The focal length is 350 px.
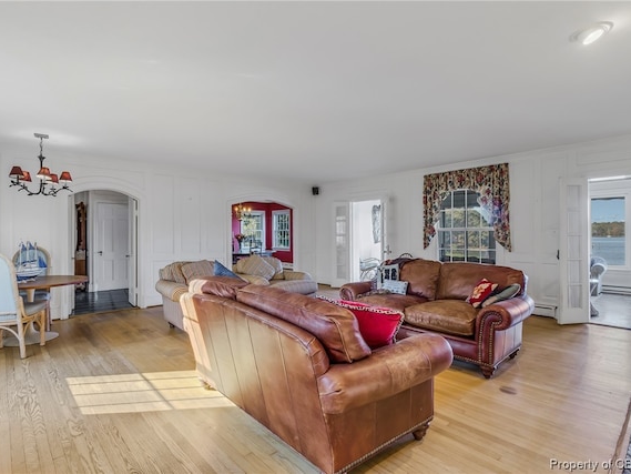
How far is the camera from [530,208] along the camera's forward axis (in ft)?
18.6

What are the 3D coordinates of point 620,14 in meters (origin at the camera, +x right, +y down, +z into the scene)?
(1.82, -1.33, 2.13)

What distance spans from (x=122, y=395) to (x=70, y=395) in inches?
16.4

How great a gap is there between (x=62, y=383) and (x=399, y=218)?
6121 mm

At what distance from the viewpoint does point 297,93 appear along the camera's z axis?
3.19m

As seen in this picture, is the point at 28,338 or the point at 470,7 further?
the point at 28,338

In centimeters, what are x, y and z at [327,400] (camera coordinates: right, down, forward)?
(5, 75, 160)

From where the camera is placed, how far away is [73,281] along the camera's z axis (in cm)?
418

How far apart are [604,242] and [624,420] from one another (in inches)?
298

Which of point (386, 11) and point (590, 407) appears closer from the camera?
point (386, 11)

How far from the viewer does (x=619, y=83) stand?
3107mm

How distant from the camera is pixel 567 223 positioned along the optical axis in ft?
16.8

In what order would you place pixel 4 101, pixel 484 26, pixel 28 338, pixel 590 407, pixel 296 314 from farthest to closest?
pixel 28 338 > pixel 4 101 > pixel 590 407 > pixel 484 26 > pixel 296 314

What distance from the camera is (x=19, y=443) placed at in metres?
2.12

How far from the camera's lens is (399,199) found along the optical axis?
7.34 m

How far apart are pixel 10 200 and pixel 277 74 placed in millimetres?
4665

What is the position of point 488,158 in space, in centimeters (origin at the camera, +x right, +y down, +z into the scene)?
(296, -135, 604)

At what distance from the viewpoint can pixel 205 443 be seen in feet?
7.09

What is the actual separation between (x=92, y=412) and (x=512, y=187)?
248 inches

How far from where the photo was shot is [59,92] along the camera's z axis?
3076 millimetres

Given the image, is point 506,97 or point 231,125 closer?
point 506,97

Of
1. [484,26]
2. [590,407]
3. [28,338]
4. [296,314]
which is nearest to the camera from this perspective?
[296,314]

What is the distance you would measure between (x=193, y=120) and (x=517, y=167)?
16.6 feet
